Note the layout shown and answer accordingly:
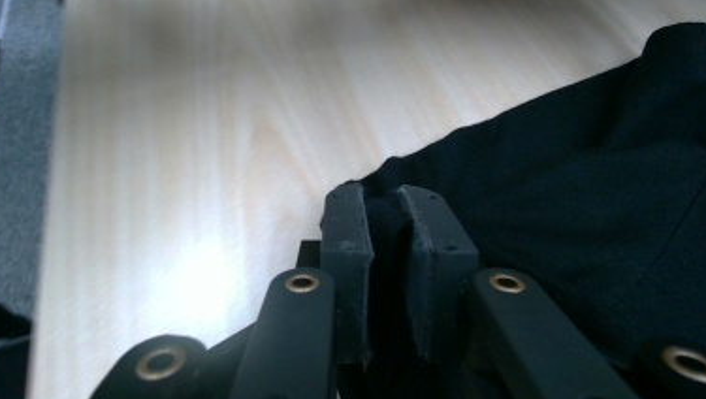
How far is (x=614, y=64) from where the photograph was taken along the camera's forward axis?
0.550 feet

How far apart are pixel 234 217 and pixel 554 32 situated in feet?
0.500

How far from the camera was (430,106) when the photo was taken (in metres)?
0.148

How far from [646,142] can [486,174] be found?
0.065 m

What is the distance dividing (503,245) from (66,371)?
120mm

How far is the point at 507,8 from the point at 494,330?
16.5 cm

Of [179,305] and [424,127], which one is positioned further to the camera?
[424,127]

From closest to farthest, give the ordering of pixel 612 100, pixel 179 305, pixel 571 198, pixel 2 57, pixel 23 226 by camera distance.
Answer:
pixel 179 305, pixel 571 198, pixel 612 100, pixel 23 226, pixel 2 57

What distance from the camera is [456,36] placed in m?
0.168

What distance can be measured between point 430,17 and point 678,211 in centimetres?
11.6

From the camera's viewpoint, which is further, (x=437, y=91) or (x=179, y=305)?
(x=437, y=91)

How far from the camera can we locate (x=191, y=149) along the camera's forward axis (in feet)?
0.434

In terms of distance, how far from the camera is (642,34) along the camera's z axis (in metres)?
0.178

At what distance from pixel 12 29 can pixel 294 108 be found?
1.375m

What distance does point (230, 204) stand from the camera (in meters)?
0.123

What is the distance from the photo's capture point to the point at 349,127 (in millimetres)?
140

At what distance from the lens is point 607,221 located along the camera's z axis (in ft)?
0.422

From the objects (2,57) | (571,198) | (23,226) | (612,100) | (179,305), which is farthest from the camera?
(2,57)

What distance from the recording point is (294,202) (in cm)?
12.5

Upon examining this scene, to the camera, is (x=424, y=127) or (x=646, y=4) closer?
(x=424, y=127)

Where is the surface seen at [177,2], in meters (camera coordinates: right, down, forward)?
(-0.075, -0.084, 0.170)

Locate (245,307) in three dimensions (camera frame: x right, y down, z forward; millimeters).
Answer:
(-29, 29, 108)

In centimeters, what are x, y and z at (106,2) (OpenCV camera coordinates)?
(-10.5, -8.3, 16.8)
